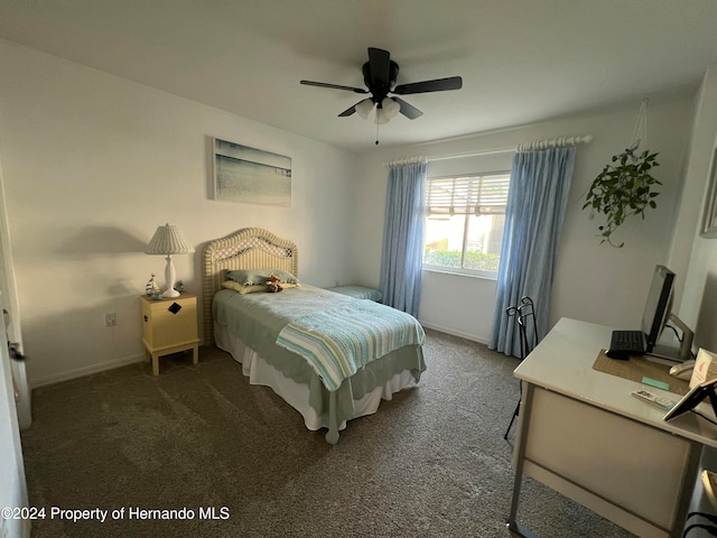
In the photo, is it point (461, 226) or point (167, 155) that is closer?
point (167, 155)

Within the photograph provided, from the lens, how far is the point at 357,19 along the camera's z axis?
1.63 m

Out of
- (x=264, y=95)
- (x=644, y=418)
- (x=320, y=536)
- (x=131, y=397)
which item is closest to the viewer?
(x=644, y=418)

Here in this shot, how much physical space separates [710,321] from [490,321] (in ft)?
6.94

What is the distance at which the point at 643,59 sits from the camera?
186 centimetres

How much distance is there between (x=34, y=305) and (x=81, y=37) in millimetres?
2015

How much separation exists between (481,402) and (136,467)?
2.41 m

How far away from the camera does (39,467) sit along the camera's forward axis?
5.07 ft

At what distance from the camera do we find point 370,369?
82.0 inches

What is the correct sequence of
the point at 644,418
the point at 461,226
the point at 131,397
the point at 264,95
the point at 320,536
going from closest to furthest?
the point at 644,418
the point at 320,536
the point at 131,397
the point at 264,95
the point at 461,226

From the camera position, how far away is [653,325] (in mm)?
1430

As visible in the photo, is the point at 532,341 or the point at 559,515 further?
the point at 532,341

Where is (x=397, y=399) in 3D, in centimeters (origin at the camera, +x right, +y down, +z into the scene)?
(33, 111, 237)

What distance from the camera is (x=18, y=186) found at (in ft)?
6.86

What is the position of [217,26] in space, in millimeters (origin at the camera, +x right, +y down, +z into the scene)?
(-877, -1513, 1745)

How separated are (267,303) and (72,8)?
7.42 ft

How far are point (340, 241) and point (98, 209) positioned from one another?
2.96m

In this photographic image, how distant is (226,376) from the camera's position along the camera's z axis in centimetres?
256

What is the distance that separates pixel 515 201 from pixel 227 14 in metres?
3.05

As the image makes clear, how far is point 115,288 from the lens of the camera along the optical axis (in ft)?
8.46

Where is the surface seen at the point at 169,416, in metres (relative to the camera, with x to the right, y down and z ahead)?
(-1.35, 1.05, 2.00)

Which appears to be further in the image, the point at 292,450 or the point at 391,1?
the point at 292,450

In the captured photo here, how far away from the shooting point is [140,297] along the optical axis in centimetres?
270
